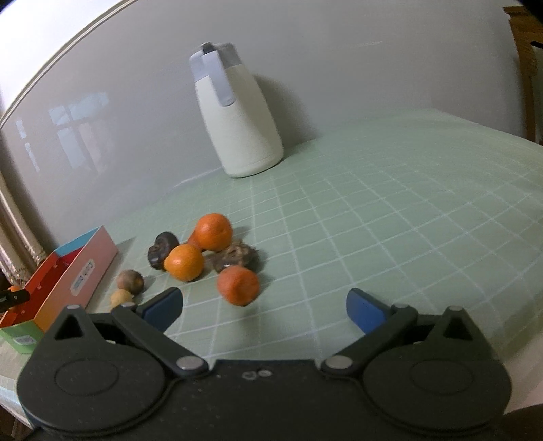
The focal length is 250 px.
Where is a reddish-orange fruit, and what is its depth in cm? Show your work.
Pixel: (238, 285)
Edges: (223, 269), (253, 299)
Apparent span = sqrt((253 - 223)**2 + (299 - 269)**2) = 42 px
True span ~ 3.5 cm
Distance from the camera = focal length * true span / apparent span = 250 * 3.5 / 42 = 20.8 cm
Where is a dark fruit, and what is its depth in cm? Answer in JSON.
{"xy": [166, 241], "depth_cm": 29.7}
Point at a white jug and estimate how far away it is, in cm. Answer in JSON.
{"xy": [238, 120], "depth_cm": 42.0}
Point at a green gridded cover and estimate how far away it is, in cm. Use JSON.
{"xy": [421, 210], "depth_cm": 21.6}
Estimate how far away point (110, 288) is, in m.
0.309
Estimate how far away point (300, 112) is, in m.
0.540
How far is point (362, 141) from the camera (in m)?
0.441
